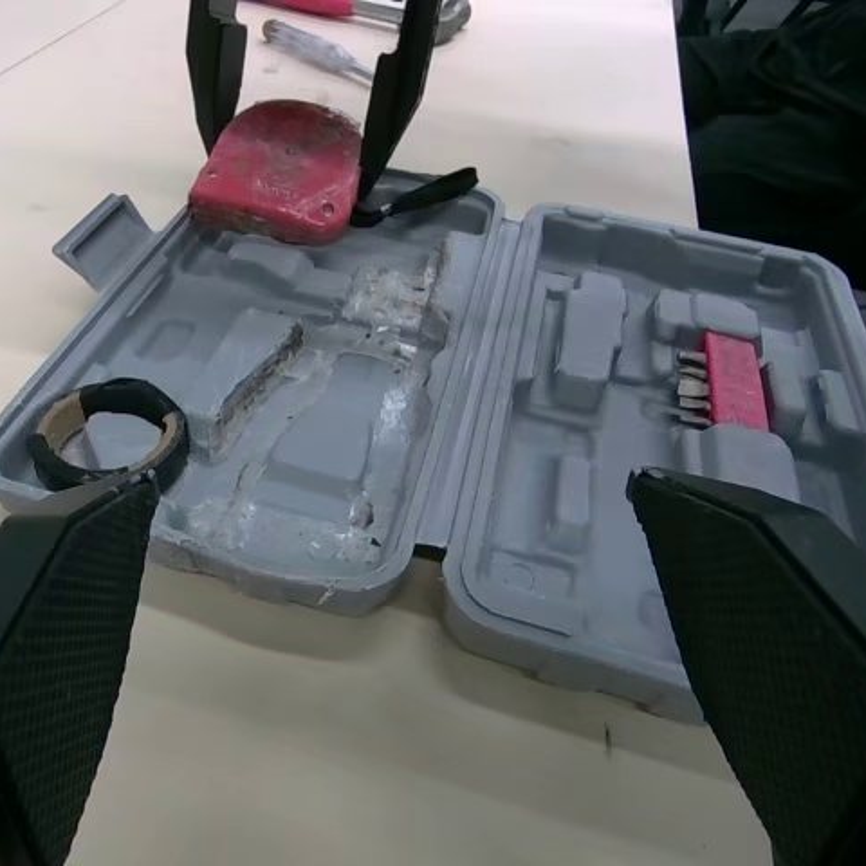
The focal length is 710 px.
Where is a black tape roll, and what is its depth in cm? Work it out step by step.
Position in the image: (136, 397)
Edge pixels: (33, 433), (186, 433)
Span in the image = 186 - 33 = 153 px
Real span ≈ 4.1 cm
Depth = focal length · real span / span in the image = 710 · 4.1 / 153 = 19.0 cm
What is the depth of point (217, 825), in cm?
14.3
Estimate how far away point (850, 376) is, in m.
0.223
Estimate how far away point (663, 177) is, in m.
0.339
